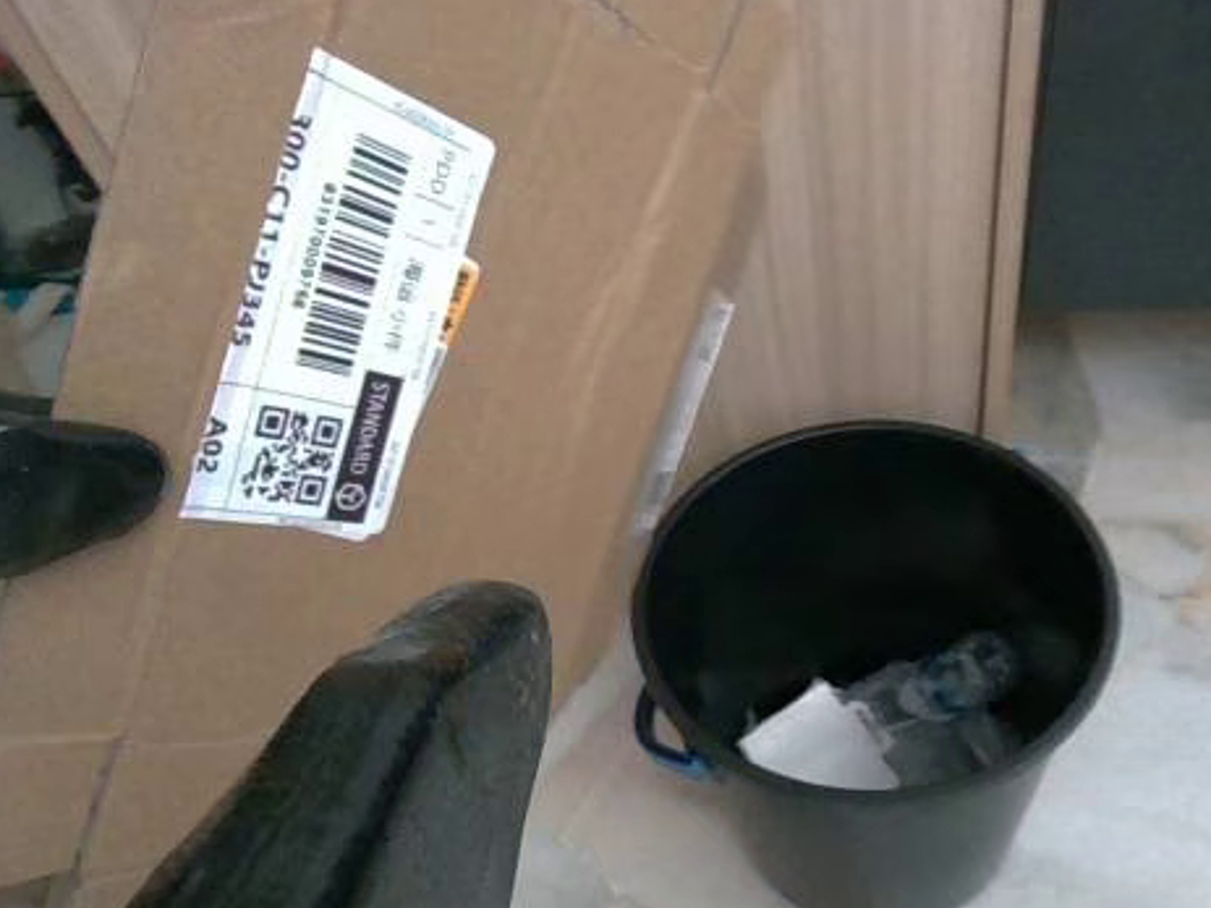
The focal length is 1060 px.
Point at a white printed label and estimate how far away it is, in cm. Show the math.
Pixel: (380, 179)
Edges: (285, 525), (402, 96)
Apparent span = sqrt((402 - 285)**2 + (525 - 96)**2) = 445 px
Physical span ~ 9.4 cm
Distance from the camera = focal length * physical span / apparent span = 1060 * 9.4 / 445 = 22.4 cm
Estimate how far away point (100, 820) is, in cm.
23.5
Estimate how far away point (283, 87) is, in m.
0.198
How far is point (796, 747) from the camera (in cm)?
78.5
